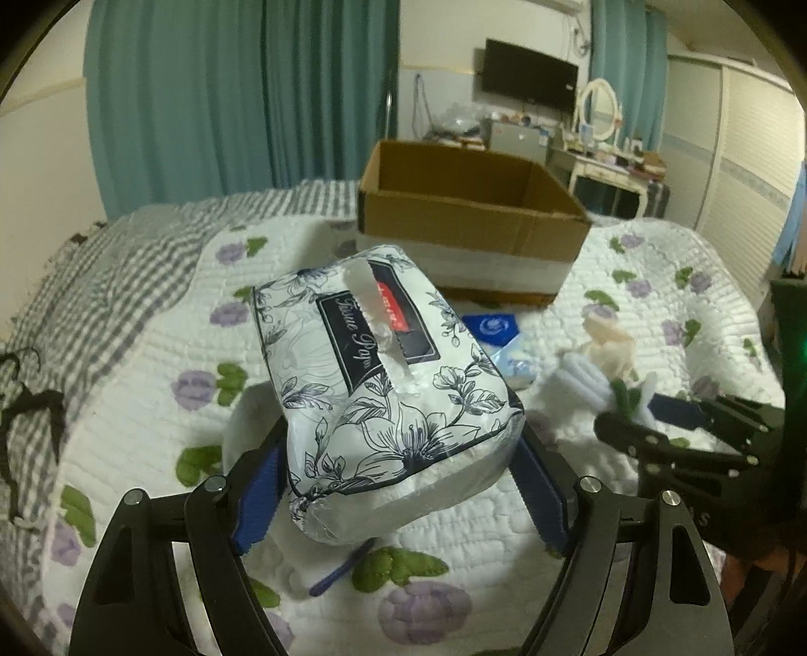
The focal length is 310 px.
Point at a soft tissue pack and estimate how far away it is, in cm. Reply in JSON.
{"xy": [384, 394], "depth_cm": 9.1}
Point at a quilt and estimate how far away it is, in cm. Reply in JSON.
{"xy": [152, 404], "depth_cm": 18.5}
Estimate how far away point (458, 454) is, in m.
0.085
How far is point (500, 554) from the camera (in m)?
0.136
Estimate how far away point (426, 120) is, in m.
1.661
